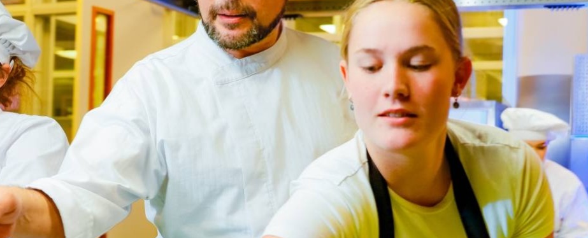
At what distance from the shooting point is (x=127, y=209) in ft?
6.11

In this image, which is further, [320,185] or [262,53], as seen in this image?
[262,53]

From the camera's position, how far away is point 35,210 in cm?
155

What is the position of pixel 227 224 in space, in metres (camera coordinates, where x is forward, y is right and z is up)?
(1.94, -0.14, -0.21)

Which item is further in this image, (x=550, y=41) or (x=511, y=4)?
(x=550, y=41)

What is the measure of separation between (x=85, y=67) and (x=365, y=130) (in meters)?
4.95

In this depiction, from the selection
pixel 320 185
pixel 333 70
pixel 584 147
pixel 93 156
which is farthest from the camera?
pixel 584 147

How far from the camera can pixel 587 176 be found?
19.1ft

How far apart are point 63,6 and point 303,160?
6.28 metres

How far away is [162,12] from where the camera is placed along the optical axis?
23.1 ft

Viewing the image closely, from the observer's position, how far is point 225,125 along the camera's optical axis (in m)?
1.98

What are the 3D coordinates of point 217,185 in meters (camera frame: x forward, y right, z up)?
(1.95, -0.16, -0.14)

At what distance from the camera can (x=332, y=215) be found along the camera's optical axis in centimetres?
138

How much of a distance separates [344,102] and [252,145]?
245mm

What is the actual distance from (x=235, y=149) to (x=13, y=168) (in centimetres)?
59

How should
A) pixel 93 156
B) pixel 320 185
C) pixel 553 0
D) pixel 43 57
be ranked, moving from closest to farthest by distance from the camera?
1. pixel 320 185
2. pixel 93 156
3. pixel 553 0
4. pixel 43 57

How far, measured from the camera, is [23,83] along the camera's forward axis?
2.69 meters

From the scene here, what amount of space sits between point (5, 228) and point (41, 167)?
783 millimetres

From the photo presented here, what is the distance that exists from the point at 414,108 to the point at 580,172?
15.3 feet

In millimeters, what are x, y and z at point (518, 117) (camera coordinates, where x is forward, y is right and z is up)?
(5596, 1254, 4)

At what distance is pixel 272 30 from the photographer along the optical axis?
6.66 ft

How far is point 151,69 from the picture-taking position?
2016 millimetres

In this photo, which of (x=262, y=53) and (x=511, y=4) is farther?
(x=511, y=4)
